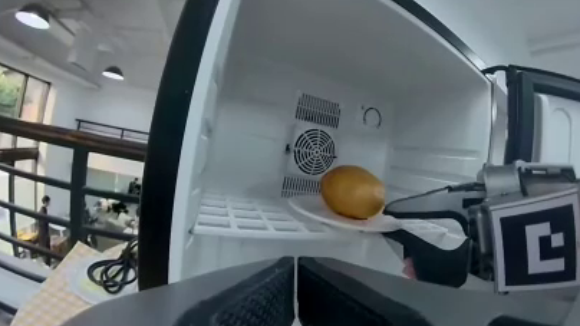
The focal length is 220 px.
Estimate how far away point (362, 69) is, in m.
0.328
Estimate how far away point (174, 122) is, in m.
0.125
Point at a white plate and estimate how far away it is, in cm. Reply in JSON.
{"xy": [316, 213], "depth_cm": 24.9}
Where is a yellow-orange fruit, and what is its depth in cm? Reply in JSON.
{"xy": [353, 193], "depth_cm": 25.3}
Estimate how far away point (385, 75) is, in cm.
32.8
